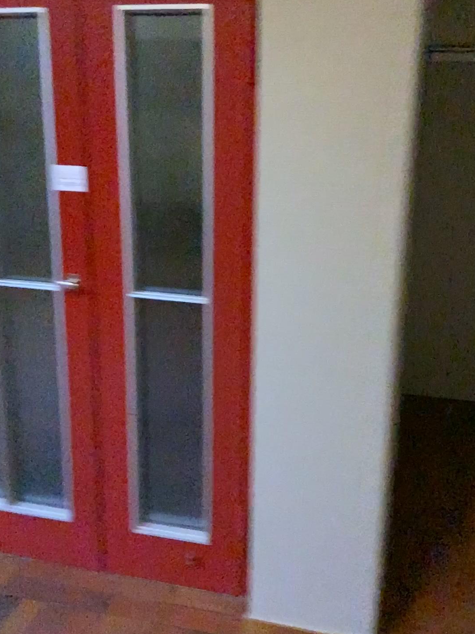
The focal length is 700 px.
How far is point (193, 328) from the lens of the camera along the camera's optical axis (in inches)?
91.8

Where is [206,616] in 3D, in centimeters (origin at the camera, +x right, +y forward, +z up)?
(-10, 239, -101)

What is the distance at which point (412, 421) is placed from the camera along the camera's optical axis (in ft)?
13.2

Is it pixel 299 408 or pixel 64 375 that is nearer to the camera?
pixel 299 408

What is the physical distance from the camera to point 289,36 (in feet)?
5.89

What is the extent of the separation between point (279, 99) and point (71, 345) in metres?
1.13

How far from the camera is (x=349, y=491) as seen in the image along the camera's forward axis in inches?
82.4

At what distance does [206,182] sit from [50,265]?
62cm

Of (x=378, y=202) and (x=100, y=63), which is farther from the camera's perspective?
(x=100, y=63)

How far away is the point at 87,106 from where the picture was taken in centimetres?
221

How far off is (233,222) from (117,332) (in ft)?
1.93

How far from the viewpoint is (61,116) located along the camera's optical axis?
7.34ft

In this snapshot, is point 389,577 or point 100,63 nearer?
point 100,63

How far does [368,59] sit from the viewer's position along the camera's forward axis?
1.77 m

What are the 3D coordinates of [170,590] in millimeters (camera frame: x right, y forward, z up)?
(-238, 2535, -972)

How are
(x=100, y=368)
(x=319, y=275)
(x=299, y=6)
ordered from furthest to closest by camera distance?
(x=100, y=368) > (x=319, y=275) > (x=299, y=6)

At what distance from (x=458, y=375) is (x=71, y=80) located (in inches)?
119

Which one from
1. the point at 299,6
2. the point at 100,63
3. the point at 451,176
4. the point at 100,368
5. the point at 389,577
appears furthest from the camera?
the point at 451,176

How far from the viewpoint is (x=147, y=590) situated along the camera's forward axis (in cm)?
254

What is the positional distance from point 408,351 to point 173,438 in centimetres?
227

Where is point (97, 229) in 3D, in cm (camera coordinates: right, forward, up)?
(-45, 231, 29)

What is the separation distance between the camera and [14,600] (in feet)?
8.15

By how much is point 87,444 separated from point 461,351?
2576 millimetres
